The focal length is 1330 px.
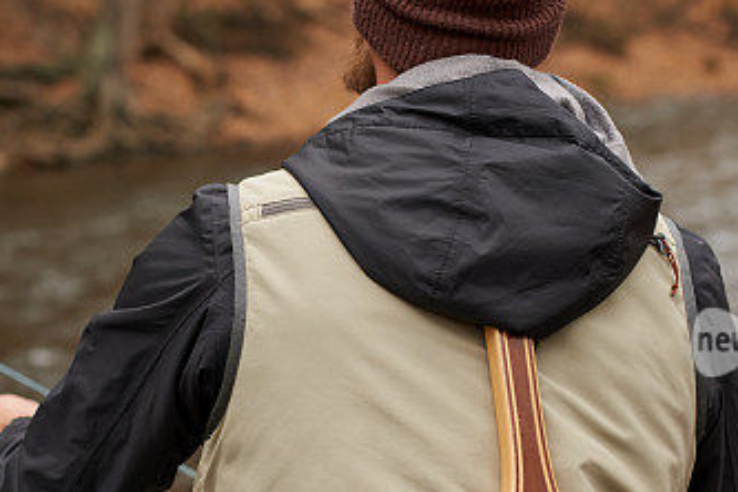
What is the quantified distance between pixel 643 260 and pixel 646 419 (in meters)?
0.20

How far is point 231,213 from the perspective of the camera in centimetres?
161

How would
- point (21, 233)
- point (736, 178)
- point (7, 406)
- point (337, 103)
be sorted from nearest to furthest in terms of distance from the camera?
point (7, 406)
point (21, 233)
point (736, 178)
point (337, 103)

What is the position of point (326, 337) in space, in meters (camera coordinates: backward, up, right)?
(-1.56, -0.11, -0.05)

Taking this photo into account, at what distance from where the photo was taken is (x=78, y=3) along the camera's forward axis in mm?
22949

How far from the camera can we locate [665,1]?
35.1 metres

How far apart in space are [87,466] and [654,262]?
78cm

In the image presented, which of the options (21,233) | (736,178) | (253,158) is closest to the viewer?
(21,233)

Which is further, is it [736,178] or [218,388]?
[736,178]

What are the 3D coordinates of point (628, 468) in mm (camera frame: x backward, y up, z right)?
(-1674, -280, 325)

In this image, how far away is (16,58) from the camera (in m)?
20.0

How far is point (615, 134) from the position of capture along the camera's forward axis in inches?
69.1

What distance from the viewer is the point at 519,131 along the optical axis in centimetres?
164

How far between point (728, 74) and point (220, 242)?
1180 inches

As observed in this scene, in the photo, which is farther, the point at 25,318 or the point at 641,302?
the point at 25,318

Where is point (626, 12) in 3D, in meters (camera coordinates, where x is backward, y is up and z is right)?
(-32.15, 5.46, 6.01)

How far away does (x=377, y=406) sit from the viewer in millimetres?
1554

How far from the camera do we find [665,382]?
1701 mm

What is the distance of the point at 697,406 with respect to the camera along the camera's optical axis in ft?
5.80

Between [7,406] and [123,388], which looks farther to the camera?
[7,406]

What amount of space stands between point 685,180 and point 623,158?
43.7 ft

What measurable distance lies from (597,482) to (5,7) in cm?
2140

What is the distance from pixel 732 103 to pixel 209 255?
24716 mm
